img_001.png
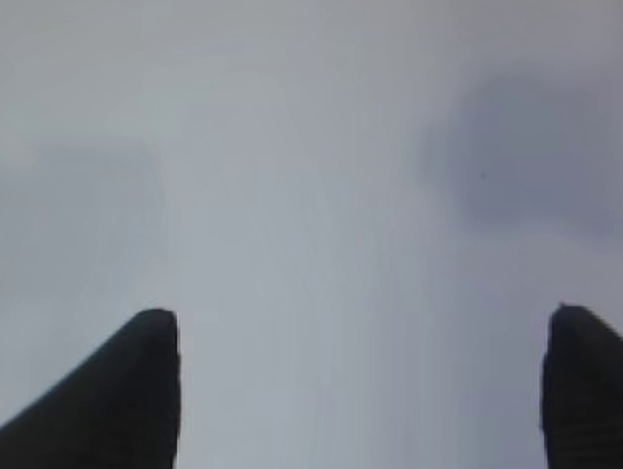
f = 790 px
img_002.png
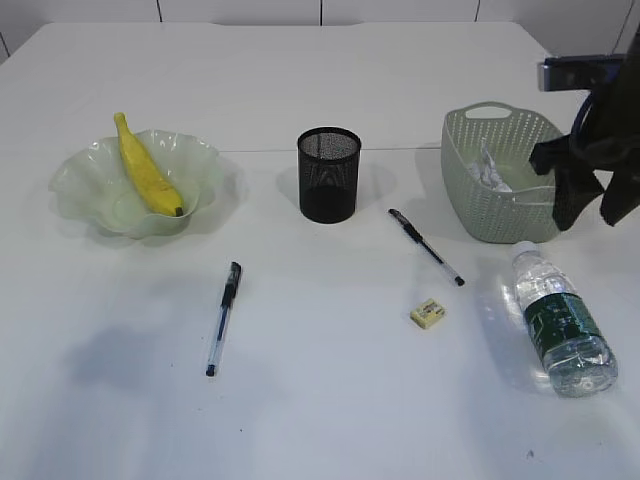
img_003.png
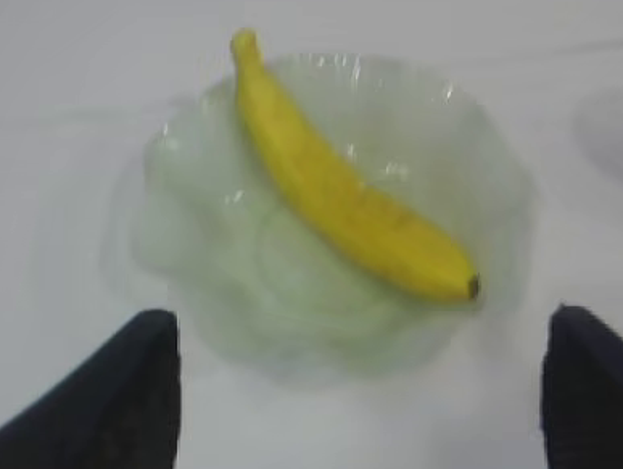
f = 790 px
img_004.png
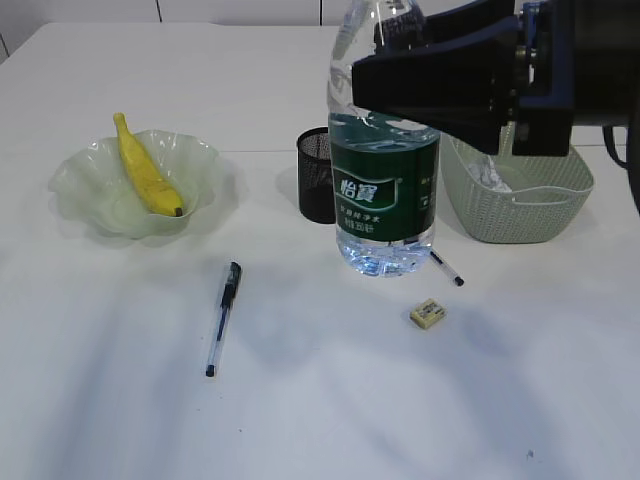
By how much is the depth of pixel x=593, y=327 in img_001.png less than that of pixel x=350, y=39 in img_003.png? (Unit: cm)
48 centimetres.
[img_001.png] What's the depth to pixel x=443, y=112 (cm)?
About 33 centimetres.
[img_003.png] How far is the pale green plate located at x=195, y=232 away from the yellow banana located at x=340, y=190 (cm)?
About 9 centimetres.
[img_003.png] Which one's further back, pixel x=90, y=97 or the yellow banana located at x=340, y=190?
Pixel x=90, y=97.
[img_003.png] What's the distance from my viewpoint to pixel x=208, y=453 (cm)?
About 41 centimetres.
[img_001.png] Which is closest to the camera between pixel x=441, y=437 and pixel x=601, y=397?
Pixel x=601, y=397.
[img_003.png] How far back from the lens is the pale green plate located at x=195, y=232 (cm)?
About 46 centimetres.
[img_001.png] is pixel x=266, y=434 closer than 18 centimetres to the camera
No.
